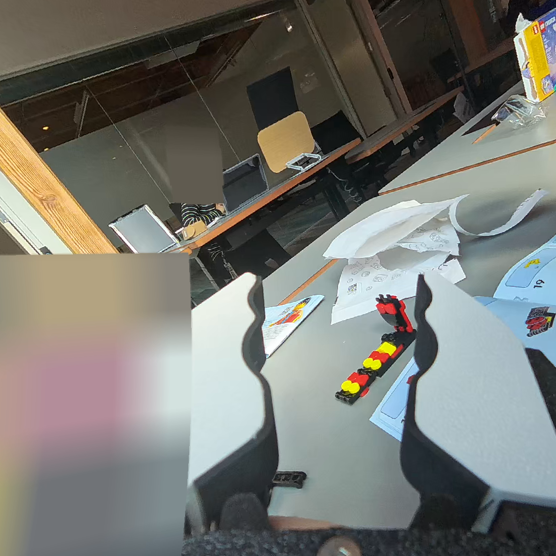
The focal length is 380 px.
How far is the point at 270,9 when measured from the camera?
4.67m

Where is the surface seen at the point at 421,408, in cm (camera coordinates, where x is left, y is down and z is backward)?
(-2.9, 2.6, -7.0)

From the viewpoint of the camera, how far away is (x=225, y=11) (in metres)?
4.35

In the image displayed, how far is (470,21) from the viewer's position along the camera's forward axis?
4.28m

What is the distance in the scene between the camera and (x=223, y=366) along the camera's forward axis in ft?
0.29

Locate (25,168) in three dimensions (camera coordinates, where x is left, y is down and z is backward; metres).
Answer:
(1.270, -0.556, -2.290)

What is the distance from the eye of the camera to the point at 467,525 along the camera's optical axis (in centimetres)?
5.9

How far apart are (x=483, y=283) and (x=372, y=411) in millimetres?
143

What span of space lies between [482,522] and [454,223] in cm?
34.6

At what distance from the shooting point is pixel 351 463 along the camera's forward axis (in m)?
0.20

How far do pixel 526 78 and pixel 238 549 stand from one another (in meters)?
0.95

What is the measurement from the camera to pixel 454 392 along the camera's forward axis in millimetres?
72

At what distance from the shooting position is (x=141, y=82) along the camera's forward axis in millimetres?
3979

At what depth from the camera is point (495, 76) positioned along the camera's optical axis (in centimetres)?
371.4

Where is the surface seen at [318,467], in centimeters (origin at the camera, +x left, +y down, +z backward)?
(-2.6, 11.4, -21.8)
